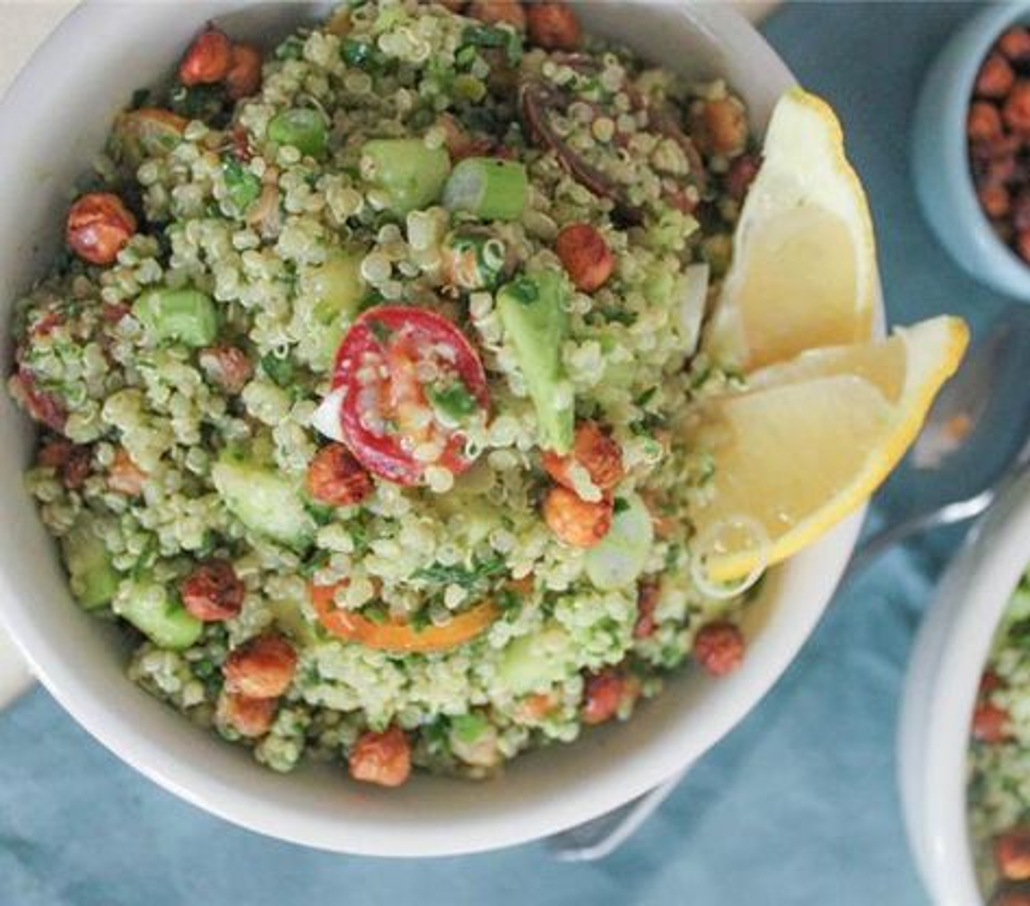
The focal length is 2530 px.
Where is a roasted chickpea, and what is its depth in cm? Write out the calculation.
Position in the image: (589, 458)
Edge pixels: (545, 464), (621, 454)
Size in the image = sqrt((621 - 545)^2 + (464 - 454)^2) = 77 px
True size: about 1.2 cm
Depth = focal length * true size / size in the image = 2530 * 1.2 / 77 = 39.4 cm
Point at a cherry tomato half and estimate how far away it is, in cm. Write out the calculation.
Position in the image: (399, 630)
Edge pixels: (319, 619), (493, 621)
Size in the image = sqrt((493 - 319)^2 + (621 - 619)^2) = 174 px
True size: about 2.8 cm
Depth = focal length * true size / size in the image = 2530 * 2.8 / 174 = 40.7 cm
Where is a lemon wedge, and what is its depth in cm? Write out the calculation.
Position in the image: (798, 247)
Edge pixels: (778, 360), (822, 101)
Size in the image = sqrt((822 - 778)^2 + (360 - 101)^2) = 263 px
True size: about 4.5 cm
Depth = focal length * true size / size in the image = 2530 * 4.5 / 263 = 43.3 cm
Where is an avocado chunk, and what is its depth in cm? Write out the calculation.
Position in the image: (541, 349)
Edge pixels: (528, 275), (562, 454)
Size in the image = sqrt((562 - 528)^2 + (454 - 275)^2) = 182 px
True size: about 2.7 cm
Depth = focal length * true size / size in the image = 2530 * 2.7 / 182 = 37.5 cm
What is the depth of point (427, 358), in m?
0.376
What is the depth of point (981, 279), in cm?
48.9
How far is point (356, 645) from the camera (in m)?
0.408
